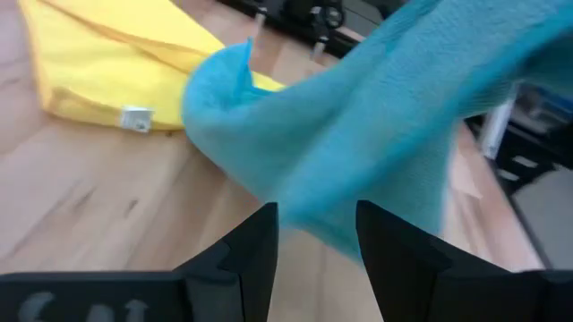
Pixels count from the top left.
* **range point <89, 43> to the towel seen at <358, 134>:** 11.0 inches
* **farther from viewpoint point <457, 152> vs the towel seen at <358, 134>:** point <457, 152>
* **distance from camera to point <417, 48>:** 4.3 inches
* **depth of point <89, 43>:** 10.5 inches
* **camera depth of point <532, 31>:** 3.5 inches
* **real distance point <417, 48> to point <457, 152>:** 15.4 inches
